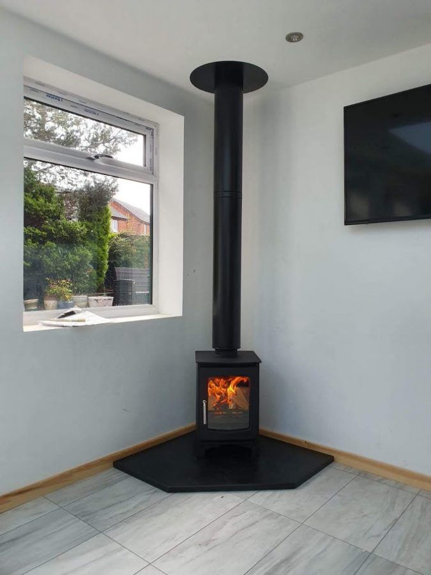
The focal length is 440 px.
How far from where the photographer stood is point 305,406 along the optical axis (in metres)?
2.91

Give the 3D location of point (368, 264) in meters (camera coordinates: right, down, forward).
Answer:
(0.91, -0.14, 2.62)

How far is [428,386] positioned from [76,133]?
251cm

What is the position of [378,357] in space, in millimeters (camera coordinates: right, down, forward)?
(958, 411, 2582)

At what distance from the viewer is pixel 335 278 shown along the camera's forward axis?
2.76 metres

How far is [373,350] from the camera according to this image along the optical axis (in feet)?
8.54

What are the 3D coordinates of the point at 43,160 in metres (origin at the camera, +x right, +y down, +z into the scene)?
(-0.97, -0.72, 2.48)

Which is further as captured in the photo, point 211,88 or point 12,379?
point 211,88

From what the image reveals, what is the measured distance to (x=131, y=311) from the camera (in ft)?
9.87

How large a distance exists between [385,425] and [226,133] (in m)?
1.98

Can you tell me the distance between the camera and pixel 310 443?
2.87m

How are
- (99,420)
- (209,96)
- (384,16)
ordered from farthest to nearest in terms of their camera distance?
1. (209,96)
2. (99,420)
3. (384,16)

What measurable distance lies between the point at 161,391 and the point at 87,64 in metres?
2.04

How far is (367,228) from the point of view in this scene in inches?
103

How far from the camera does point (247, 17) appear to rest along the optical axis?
2.15 m

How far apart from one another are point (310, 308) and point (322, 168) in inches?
35.7

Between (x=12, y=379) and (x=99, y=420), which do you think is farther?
(x=99, y=420)

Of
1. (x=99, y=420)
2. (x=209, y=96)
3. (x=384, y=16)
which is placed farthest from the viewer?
(x=209, y=96)

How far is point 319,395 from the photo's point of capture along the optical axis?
284 cm

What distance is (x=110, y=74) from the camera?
2578mm

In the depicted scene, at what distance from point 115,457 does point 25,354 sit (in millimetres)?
876

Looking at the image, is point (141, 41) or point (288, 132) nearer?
point (141, 41)

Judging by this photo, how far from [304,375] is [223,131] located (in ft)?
5.42
